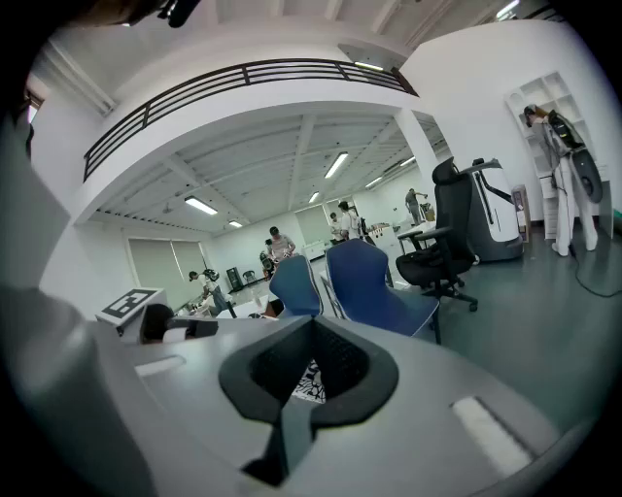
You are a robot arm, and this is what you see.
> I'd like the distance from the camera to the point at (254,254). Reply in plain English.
In camera coordinates, the point at (254,254) has a depth of 5.129 metres.
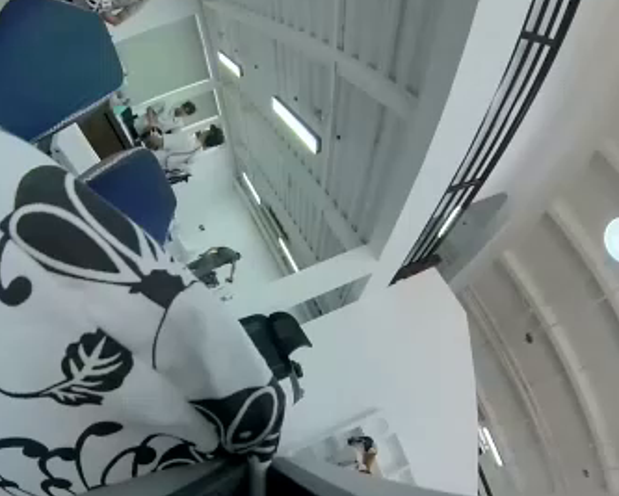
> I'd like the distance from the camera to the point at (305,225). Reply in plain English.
In camera coordinates, the point at (305,225) has a depth of 5.045 metres.
